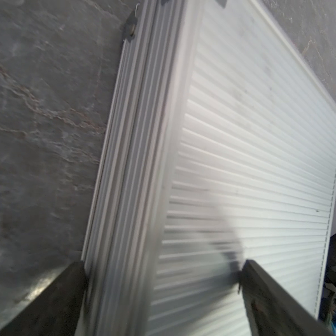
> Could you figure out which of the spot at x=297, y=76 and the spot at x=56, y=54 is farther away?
The spot at x=297, y=76, by depth.
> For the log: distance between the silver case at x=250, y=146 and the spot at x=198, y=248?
Just about 55 mm.
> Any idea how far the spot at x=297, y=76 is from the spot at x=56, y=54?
About 143 mm apart.
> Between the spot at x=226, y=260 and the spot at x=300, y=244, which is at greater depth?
The spot at x=300, y=244, I'd say.
